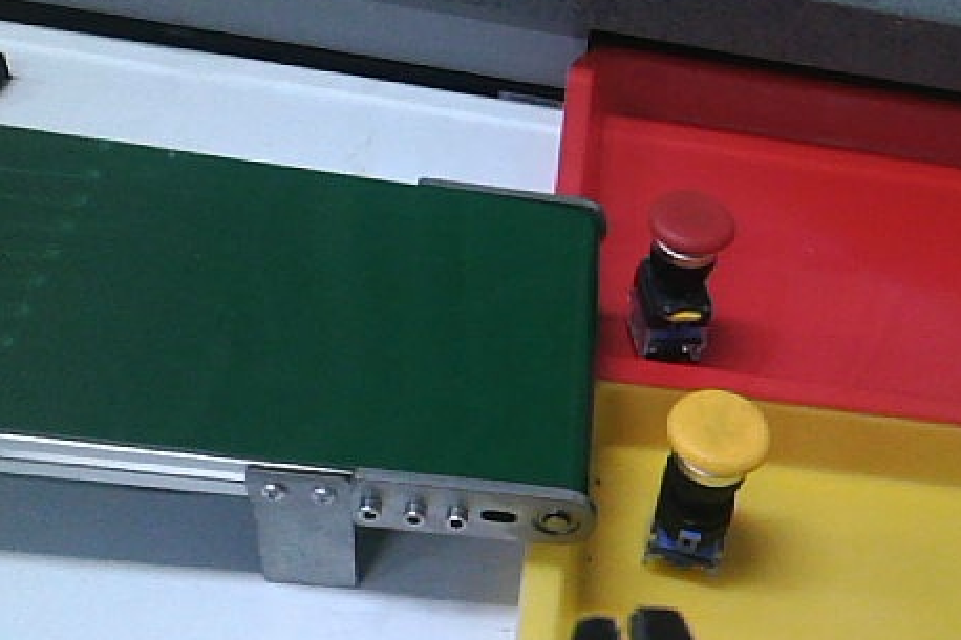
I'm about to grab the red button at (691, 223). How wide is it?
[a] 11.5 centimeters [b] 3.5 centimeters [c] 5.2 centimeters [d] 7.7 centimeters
b

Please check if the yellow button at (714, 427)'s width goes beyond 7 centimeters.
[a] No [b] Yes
a

